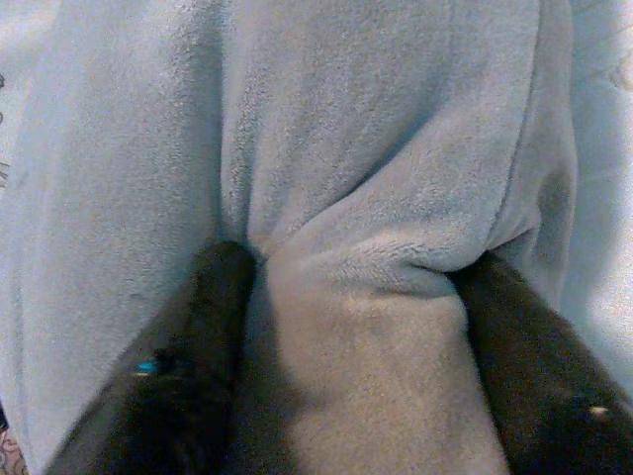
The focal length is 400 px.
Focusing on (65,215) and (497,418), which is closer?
(497,418)

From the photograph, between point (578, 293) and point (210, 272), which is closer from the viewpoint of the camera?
point (210, 272)

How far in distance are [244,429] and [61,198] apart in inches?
3.14

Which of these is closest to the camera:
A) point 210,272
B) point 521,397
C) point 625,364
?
point 521,397

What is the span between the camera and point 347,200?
0.088m

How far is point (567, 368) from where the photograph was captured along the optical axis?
0.200 ft

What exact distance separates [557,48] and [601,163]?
73 millimetres

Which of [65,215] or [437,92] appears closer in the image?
[437,92]

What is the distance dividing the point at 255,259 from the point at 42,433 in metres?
0.075

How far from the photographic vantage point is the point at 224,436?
6.6cm

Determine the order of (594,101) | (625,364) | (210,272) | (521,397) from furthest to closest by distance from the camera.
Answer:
(594,101)
(625,364)
(210,272)
(521,397)

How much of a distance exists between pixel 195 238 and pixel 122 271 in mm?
19

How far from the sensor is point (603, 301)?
0.399 ft

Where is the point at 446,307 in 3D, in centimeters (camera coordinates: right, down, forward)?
(2.6, 1.4, 7.9)

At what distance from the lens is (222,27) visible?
94 millimetres

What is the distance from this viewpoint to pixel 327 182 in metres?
0.091

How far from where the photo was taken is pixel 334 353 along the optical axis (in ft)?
0.250

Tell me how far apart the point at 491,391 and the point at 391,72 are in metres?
0.064

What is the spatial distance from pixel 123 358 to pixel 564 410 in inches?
2.73

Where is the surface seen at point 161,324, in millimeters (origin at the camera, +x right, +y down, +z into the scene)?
(-27, 16, 70)

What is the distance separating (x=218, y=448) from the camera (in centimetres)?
6.4

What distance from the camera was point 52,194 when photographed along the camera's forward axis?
11.0 cm

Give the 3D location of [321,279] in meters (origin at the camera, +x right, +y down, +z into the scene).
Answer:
(0.001, 0.009, 0.085)
